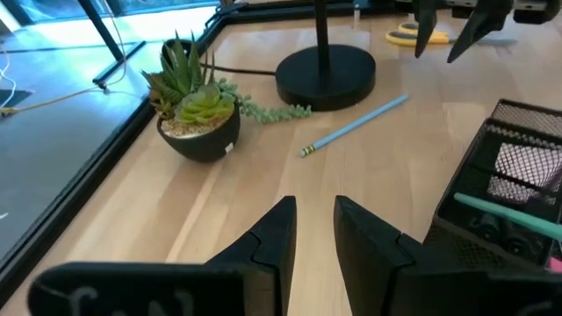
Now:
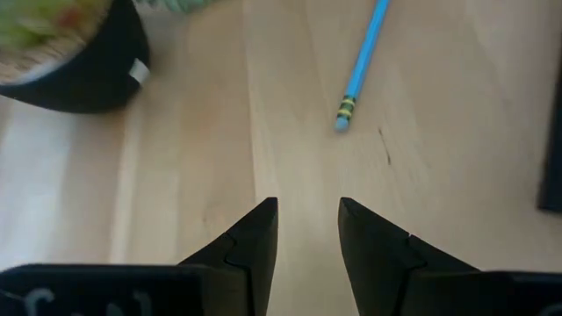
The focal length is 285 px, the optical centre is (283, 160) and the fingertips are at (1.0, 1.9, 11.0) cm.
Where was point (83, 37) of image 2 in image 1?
[214, 126]
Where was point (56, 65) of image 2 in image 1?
[198, 135]
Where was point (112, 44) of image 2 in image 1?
[224, 132]
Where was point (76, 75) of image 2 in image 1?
[203, 141]
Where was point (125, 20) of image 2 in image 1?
[234, 123]
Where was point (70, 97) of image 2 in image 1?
[193, 150]
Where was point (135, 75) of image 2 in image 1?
[226, 148]
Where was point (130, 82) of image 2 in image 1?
[222, 151]
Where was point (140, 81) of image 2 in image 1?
[227, 152]
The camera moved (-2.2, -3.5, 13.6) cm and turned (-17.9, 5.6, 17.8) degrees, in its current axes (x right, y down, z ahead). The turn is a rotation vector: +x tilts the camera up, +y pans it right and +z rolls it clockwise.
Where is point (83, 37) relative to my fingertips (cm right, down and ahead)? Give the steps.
Match in image 1: (214, 126)
Lens distortion: small
Corrected for the turn = (214, 126) rotated by (17.9, -5.6, -17.8) degrees = (154, 59)
Parallax in x = 154 - 83 = 71 px
Pixels from centre = 154 - 283 = -129 px
Depth = (focal length × move right - pixels from centre × move ahead) / parallax = (285 × (-2.2) - (-129) × 13.6) / 71 = (-627 - (-1754.4)) / 71 = 1127.4 / 71 = 15.9 cm
Right of the camera = (x - centre x) × depth / focal length = (83 - 283) × 15.9 / 285 = -11.2 cm
Down from the camera = (y - centre y) × depth / focal length = (37 - 160) × 15.9 / 285 = -6.9 cm
From the fingertips = (right, down, depth) - fingertips = (-11.2, -6.9, 15.9) - (1.0, 1.9, 11.0) = (-12.2, -8.8, 4.9) cm
Is that point where the fingertips would close? no
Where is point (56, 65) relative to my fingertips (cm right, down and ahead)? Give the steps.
Match in image 1: (198, 135)
Lens distortion: small
Corrected for the turn = (198, 135) rotated by (17.9, -5.6, -17.8) degrees = (141, 74)
Parallax in x = 141 - 56 = 85 px
Pixels from centre = 141 - 283 = -142 px
Depth = (focal length × move right - pixels from centre × move ahead) / parallax = (285 × (-2.2) - (-142) × 13.6) / 85 = (-627 - (-1931.2)) / 85 = 1304.2 / 85 = 15.3 cm
Right of the camera ≈ -12.4 cm
Down from the camera ≈ -5.2 cm
From the fingertips = (right, down, depth) - fingertips = (-12.4, -5.2, 15.3) - (1.0, 1.9, 11.0) = (-13.4, -7.1, 4.3) cm
Is that point where the fingertips would close? no
